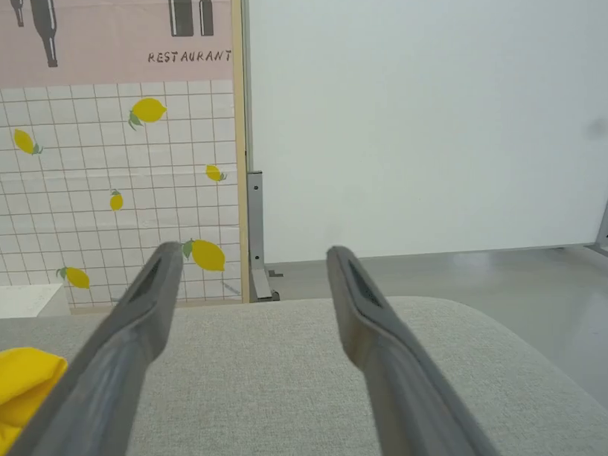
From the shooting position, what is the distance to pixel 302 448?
25.6cm

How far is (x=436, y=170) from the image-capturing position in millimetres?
1090

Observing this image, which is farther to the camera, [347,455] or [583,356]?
[583,356]

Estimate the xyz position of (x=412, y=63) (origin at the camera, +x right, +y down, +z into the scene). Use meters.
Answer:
(0.269, -0.414, 0.966)

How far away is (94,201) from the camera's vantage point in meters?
0.769

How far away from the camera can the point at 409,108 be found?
3.311 ft

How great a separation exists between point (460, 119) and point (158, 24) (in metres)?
0.794

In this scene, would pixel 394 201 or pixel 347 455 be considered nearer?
pixel 347 455

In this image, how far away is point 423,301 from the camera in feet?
1.607

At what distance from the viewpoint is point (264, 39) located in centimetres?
87.6

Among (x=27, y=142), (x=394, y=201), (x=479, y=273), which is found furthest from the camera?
(x=479, y=273)

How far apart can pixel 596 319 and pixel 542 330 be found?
0.158 meters

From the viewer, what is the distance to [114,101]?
70.5 cm

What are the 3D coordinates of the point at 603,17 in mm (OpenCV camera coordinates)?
(751, -532, 1008)

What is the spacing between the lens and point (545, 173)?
115.1 centimetres

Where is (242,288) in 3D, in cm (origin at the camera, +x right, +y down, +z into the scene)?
(-15.6, 15.5, 91.9)

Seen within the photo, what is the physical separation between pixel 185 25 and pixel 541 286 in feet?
3.846

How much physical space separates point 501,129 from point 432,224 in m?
0.311

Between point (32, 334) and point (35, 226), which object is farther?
point (35, 226)

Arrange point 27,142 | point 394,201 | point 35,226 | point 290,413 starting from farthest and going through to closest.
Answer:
point 394,201
point 35,226
point 27,142
point 290,413

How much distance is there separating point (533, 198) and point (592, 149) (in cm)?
19.9

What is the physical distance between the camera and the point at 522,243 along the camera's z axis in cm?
123.2

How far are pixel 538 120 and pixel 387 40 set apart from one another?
0.481 metres
